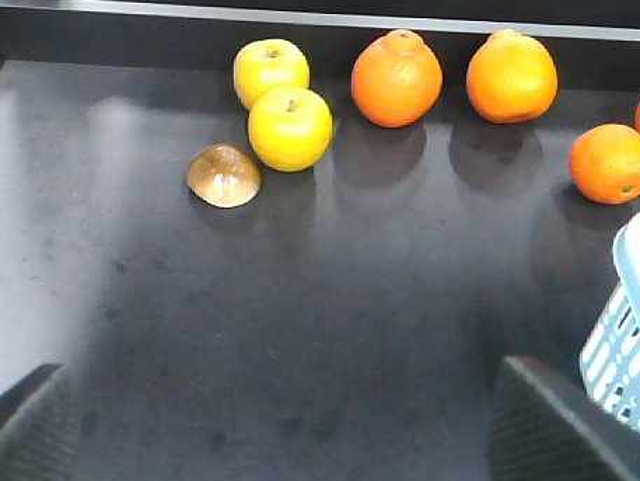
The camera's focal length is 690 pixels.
Prompt: Say the depth of the surface at 593,418.
Response: roughly 97 millimetres

Prompt: Say the depth of the surface at 122,358.
Response: roughly 526 millimetres

Prompt: Say the depth of the surface at 521,227.
Response: roughly 657 millimetres

